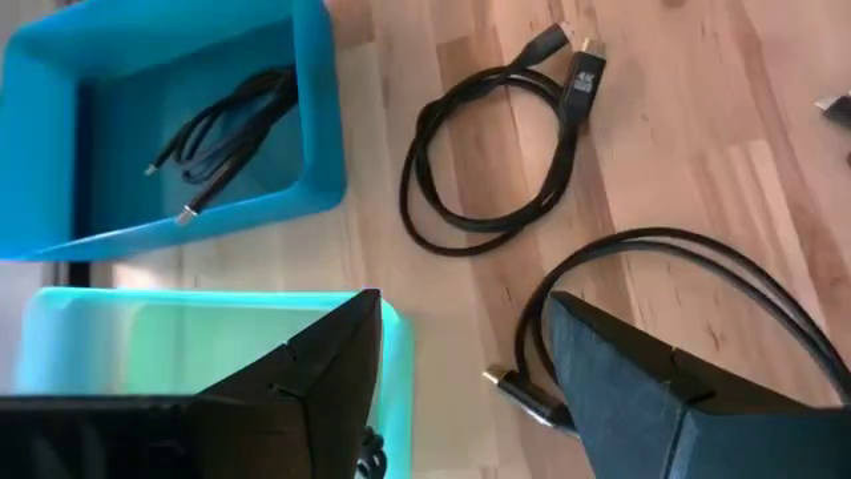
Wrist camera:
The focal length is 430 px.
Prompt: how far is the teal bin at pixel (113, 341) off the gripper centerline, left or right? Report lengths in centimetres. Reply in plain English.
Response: To be in line with the teal bin at pixel (113, 341), the fingertips should slide 25.7 centimetres left.

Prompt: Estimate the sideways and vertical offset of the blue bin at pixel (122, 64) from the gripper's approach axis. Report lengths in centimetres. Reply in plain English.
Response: The in-plane displacement from the gripper axis to the blue bin at pixel (122, 64) amounts to 27.7 centimetres left and 7.5 centimetres up.

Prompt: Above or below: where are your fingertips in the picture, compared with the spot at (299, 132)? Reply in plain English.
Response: The fingertips appear below the spot at (299, 132) in the picture.

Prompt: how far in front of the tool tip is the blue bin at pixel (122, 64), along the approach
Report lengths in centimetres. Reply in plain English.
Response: The blue bin at pixel (122, 64) lies ahead of the gripper tips, along the gripper axis, by 30.3 centimetres.

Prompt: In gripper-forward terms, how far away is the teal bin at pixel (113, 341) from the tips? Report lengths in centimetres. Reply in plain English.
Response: Ignoring sideways offset, the teal bin at pixel (113, 341) is ahead of the fingertips along the tool axis by 18.9 centimetres.

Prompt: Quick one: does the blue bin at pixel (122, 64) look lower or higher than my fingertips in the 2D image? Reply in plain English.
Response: The blue bin at pixel (122, 64) is higher in the 2D image.

